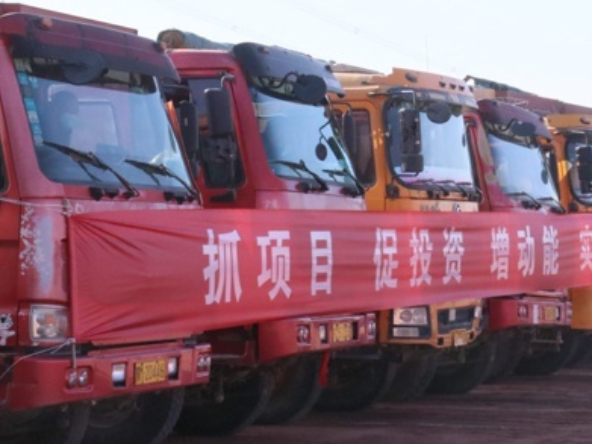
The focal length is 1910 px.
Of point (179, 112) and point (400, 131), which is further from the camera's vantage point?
point (400, 131)

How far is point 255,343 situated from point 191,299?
1526 millimetres

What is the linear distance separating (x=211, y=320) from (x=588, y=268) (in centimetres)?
810

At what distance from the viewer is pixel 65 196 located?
34.5 feet

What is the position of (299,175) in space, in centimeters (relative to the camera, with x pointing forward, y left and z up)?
(1386, -2, 34)

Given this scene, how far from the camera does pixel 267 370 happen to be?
1370 cm

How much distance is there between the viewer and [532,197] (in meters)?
18.6

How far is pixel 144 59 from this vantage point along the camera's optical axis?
11417mm

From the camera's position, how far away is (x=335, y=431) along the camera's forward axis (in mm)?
14646

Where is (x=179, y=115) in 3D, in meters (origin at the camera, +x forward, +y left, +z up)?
(12.13, 0.74, 0.67)

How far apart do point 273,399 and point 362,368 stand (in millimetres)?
1563

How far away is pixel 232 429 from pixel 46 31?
422 cm

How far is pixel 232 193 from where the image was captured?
13.5 metres

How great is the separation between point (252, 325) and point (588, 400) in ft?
17.1

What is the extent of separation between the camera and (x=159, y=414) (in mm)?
12274

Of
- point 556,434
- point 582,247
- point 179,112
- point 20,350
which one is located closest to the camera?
point 20,350

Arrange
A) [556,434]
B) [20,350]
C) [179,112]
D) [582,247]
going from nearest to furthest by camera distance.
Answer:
[20,350] → [179,112] → [556,434] → [582,247]

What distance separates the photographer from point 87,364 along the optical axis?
410 inches

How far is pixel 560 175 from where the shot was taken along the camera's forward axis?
69.2 feet

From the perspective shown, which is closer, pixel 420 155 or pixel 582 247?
pixel 420 155

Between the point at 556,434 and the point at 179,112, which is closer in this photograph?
the point at 179,112

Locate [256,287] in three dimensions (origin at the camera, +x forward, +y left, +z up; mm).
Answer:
(12641, 259, -429)

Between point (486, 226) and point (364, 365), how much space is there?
5.36 ft
